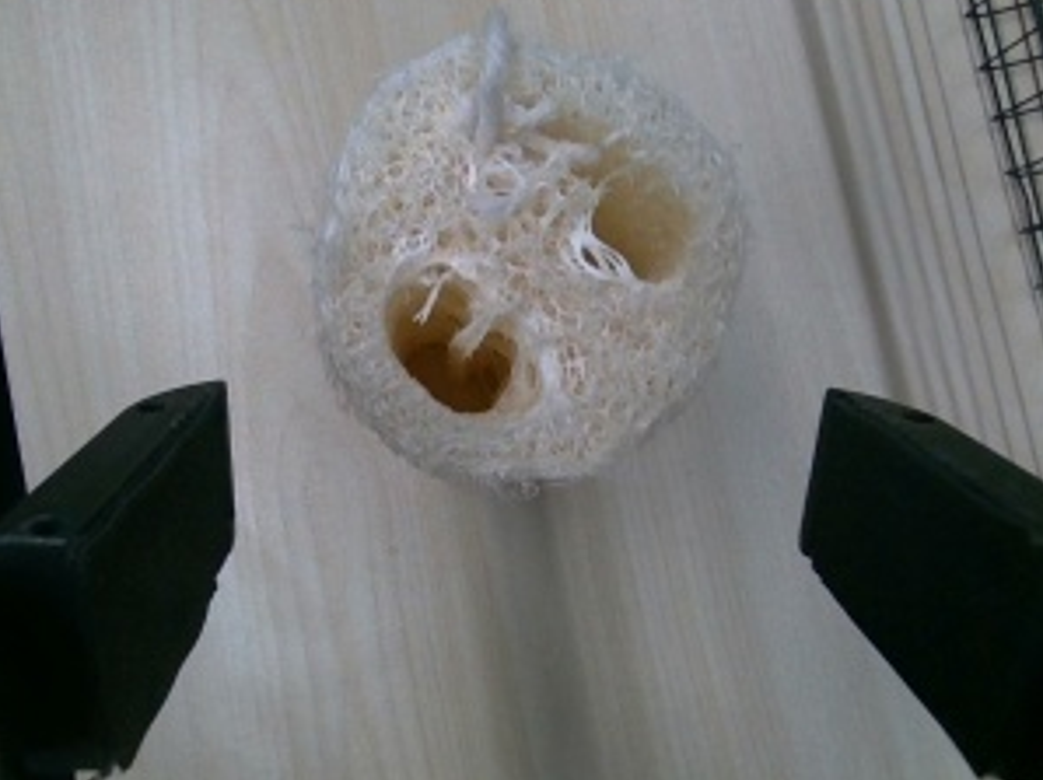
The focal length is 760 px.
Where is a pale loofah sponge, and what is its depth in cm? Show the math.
Pixel: (530, 246)
Opposite edges: (438, 469), (606, 62)
Apparent size = √((606 − 438)² + (469 − 62)²) = 440 px
Actual size ≈ 5.9 cm
Distance from the camera = focal length × actual size / apparent size = 760 × 5.9 / 440 = 10.2 cm
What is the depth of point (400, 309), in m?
0.105
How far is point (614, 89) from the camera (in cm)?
10.1
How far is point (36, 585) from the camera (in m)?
0.063
